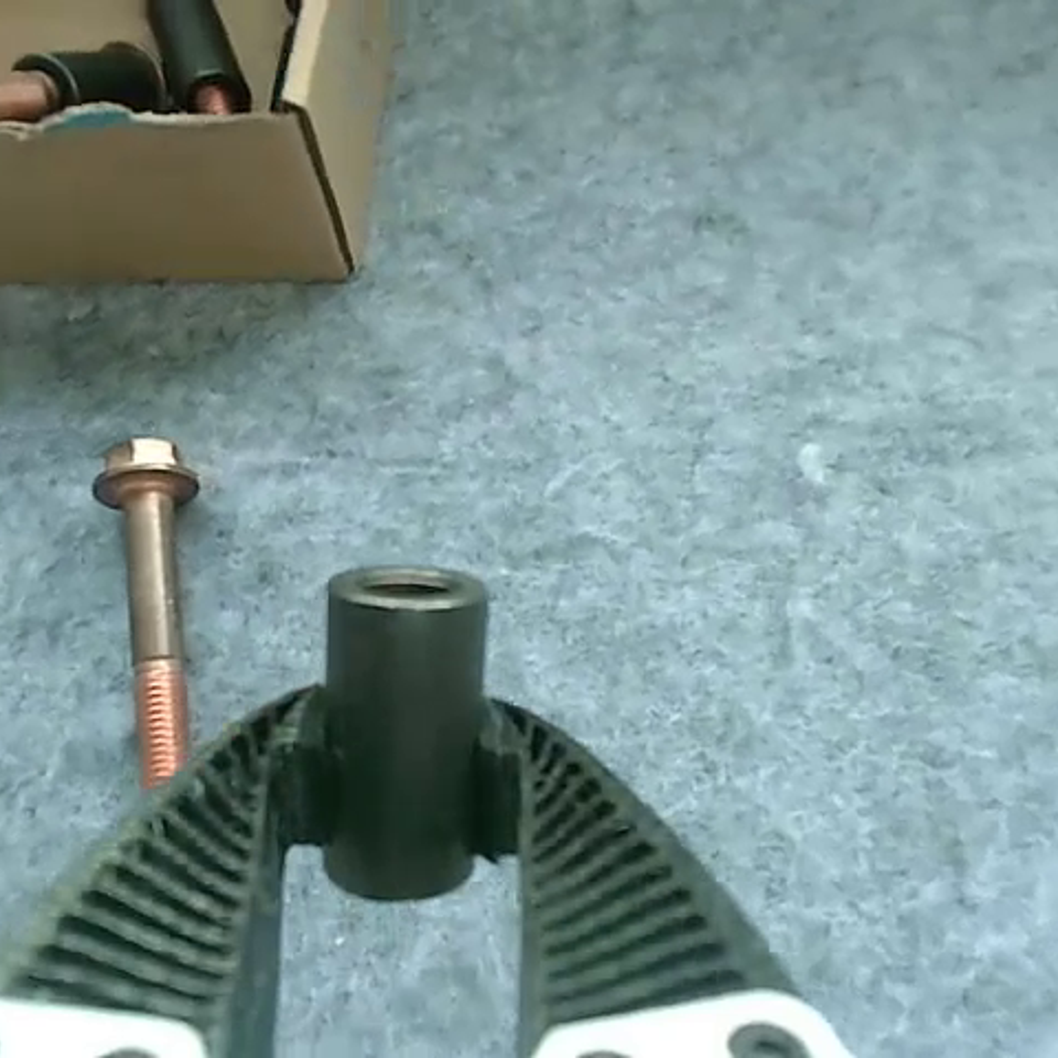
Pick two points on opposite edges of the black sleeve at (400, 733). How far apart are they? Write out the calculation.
Actual size ≈ 1.7 cm
Edge pixels: (330, 731), (480, 736)
Size in the image = √((480 - 330)² + (736 - 731)²) = 150 px
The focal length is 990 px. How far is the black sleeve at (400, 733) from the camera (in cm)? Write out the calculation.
Depth = focal length × actual size / size in the image = 990 × 1.7 / 150 = 11.2 cm
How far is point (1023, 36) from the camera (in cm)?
23.1
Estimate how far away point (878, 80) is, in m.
0.23
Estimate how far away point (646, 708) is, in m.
0.18
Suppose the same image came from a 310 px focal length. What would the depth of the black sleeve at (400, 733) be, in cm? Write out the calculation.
Depth = focal length × actual size / size in the image = 310 × 1.7 / 150 = 3.5 cm
